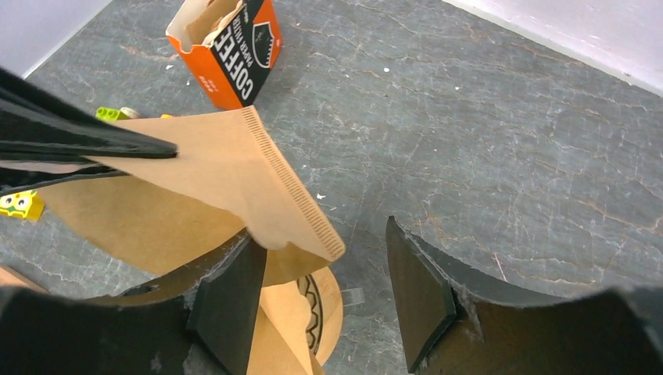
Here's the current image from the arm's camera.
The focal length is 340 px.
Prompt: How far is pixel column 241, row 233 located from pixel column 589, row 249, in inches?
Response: 15.9

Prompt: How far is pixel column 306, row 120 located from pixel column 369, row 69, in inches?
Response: 4.6

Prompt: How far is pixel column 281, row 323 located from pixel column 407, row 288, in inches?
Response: 6.0

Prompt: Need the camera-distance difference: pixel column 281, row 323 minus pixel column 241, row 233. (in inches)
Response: 4.4

